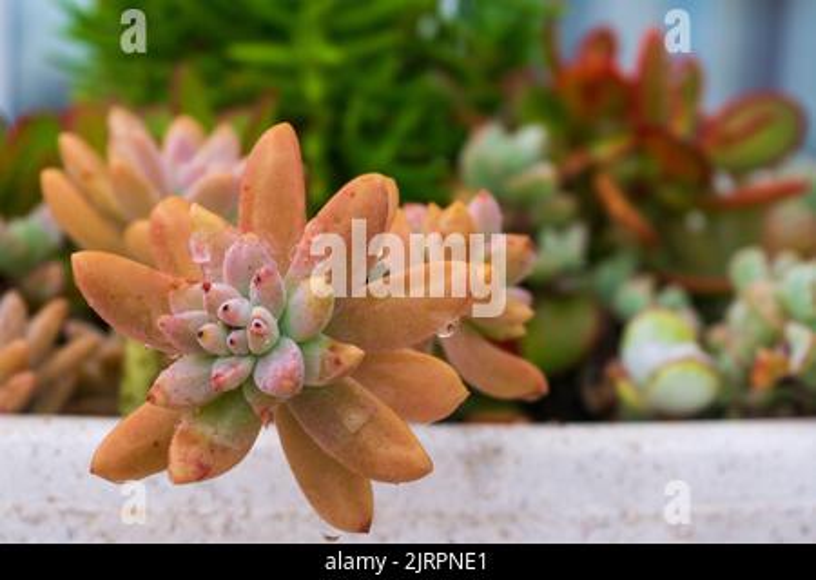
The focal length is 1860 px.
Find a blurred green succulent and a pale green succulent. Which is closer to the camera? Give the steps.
Blurred green succulent: at (664, 368), depth ≈ 46.1 cm
Pale green succulent: at (515, 173), depth ≈ 52.7 cm
Depths: 46.1 < 52.7
Closer to the camera: blurred green succulent
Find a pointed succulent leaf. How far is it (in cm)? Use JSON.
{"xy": [412, 385], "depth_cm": 35.2}
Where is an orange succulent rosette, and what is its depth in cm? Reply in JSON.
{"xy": [276, 341], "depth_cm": 33.6}
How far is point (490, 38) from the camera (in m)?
0.599
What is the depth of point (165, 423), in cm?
35.0
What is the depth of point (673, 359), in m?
0.464
